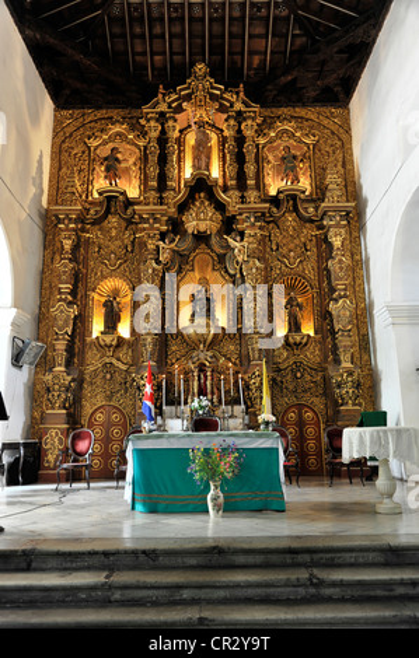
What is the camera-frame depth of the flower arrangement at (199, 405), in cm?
750.0
